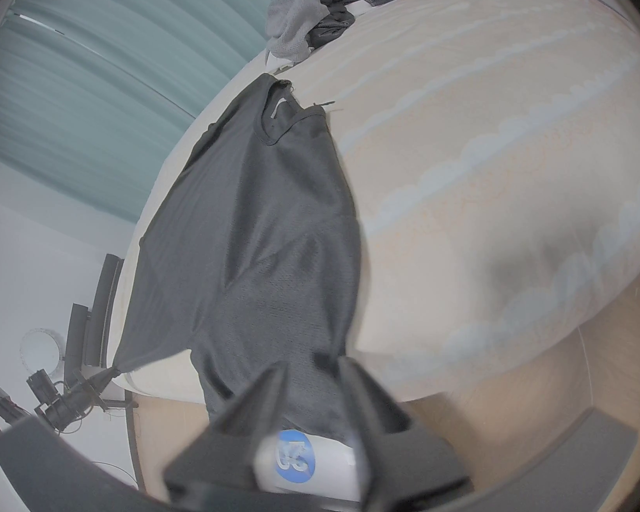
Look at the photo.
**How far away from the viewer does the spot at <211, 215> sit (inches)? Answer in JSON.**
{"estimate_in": 9.0}

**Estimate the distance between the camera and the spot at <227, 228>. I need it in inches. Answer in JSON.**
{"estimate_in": 7.1}

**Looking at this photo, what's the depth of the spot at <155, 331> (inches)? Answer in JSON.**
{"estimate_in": 9.1}

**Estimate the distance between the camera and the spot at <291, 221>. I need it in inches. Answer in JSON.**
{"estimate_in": 5.4}

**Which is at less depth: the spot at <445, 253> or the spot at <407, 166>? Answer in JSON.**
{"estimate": "spot at <445, 253>"}

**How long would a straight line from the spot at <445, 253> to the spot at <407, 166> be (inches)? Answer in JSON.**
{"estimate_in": 2.2}

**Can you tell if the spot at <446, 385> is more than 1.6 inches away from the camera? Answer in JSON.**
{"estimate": true}

